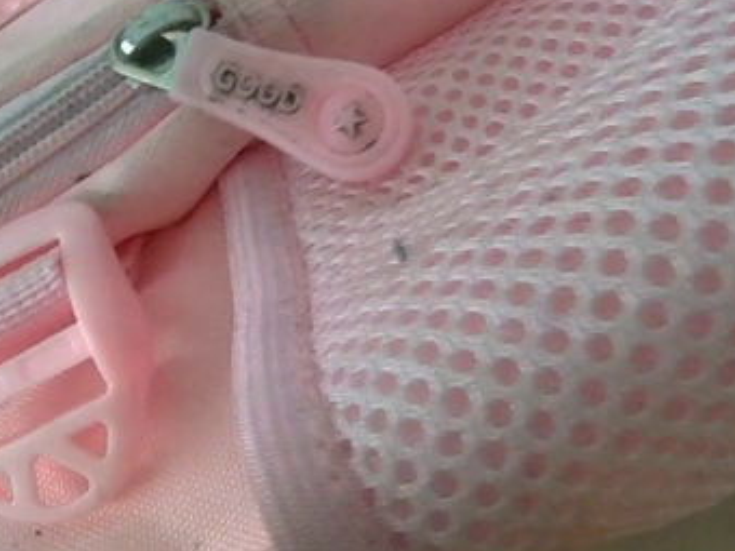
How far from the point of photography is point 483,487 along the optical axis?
0.075 m

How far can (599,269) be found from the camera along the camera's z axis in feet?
0.243

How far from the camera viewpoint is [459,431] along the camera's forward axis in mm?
75

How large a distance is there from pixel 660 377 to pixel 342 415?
29 millimetres

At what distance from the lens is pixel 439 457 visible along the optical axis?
75 mm

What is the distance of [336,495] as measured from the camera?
3.08 inches

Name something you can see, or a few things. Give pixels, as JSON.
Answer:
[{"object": "mesh pocket", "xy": [612, 212]}]

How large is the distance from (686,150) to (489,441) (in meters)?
0.032

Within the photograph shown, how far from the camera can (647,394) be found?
0.073m

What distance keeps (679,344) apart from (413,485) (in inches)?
1.02

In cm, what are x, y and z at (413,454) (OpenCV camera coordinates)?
(0.4, 1.6, 7.6)

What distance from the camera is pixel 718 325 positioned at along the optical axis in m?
0.072

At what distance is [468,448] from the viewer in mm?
75

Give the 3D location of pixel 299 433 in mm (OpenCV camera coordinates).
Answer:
(-7, 15, 81)
